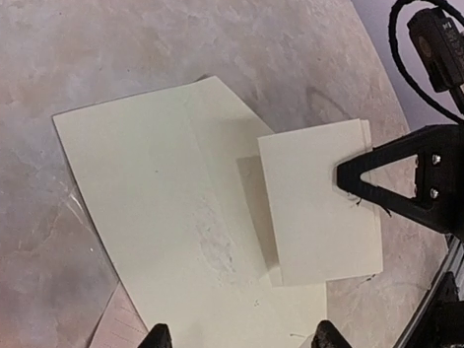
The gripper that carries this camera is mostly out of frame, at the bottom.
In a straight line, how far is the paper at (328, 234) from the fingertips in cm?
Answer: 13.6 cm
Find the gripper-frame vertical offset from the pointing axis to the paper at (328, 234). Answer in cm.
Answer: down by 4.9 cm
